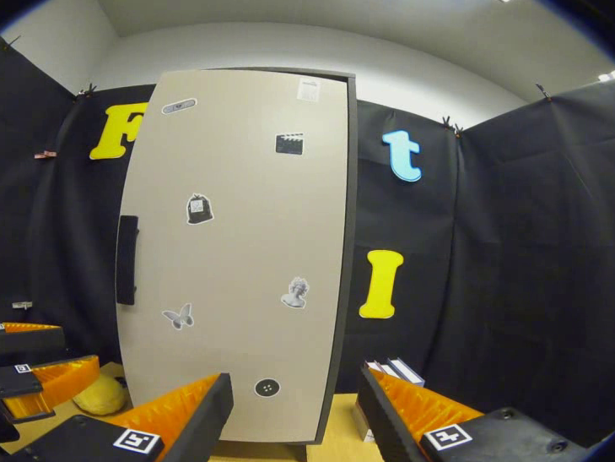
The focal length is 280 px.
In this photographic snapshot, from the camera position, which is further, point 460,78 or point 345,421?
point 460,78

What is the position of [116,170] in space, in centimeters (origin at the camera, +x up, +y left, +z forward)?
(23.6, 59.6, 67.6)

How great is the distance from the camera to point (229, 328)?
29.2 cm

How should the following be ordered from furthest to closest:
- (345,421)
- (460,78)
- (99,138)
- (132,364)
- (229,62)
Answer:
(460,78) > (229,62) > (99,138) > (345,421) > (132,364)

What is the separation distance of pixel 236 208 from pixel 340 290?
171 mm

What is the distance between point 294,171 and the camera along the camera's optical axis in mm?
329

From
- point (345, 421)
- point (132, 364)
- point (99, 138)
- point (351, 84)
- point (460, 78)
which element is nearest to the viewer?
point (132, 364)

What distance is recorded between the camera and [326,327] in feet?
1.036

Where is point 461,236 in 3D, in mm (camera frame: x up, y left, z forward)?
(-9, -541, 836)

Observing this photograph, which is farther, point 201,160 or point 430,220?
point 430,220

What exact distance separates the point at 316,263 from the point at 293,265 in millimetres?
29

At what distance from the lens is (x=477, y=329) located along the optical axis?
688 millimetres

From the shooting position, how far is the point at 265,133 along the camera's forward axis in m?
0.328

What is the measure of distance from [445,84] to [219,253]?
1.385 meters

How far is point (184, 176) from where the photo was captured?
0.303 metres

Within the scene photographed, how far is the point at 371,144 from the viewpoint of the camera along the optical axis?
2.725ft

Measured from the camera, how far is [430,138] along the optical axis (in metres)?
0.878

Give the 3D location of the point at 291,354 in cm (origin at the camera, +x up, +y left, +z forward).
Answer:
(-17.5, 1.8, 30.3)

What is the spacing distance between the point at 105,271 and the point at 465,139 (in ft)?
4.484

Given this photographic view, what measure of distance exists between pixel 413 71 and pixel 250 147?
1.184 metres

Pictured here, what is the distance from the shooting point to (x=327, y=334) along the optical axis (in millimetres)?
315

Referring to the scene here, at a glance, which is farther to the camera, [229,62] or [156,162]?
[229,62]

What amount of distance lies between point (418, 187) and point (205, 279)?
773 mm
